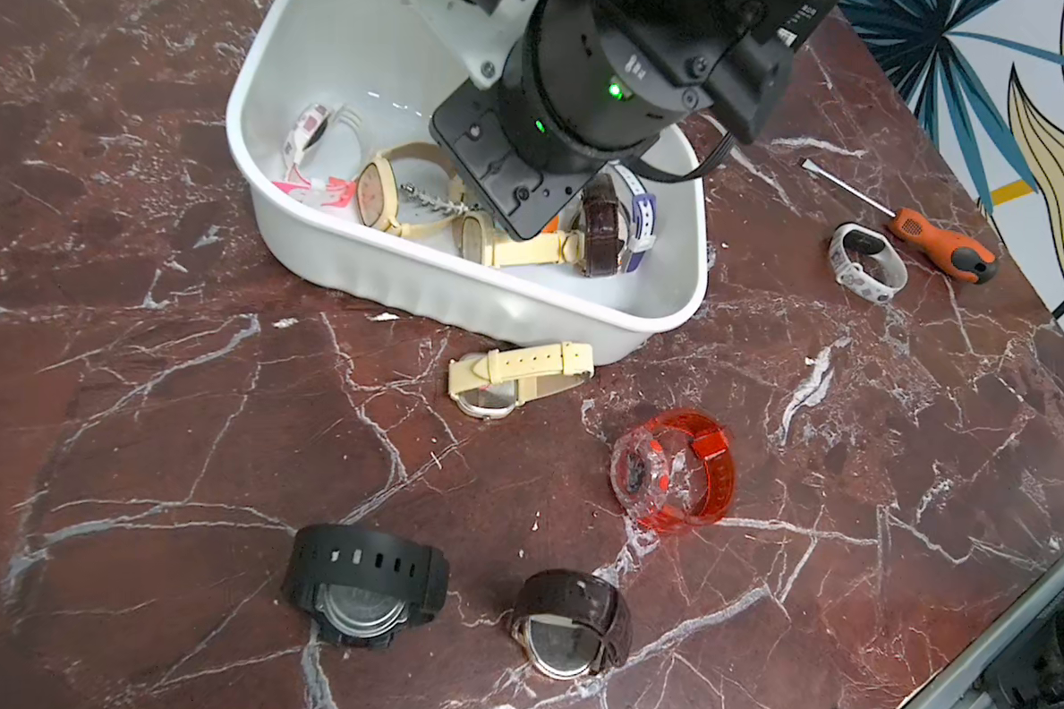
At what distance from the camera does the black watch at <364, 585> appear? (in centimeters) Looks like 20.8 cm.
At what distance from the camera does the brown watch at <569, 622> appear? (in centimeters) Looks like 26.4 cm.
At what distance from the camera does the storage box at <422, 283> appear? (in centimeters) Looks like 29.1 cm.
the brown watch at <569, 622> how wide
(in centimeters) Looks like 5.2 cm.
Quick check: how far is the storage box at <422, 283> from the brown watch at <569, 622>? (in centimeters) Approximately 16.3 cm.
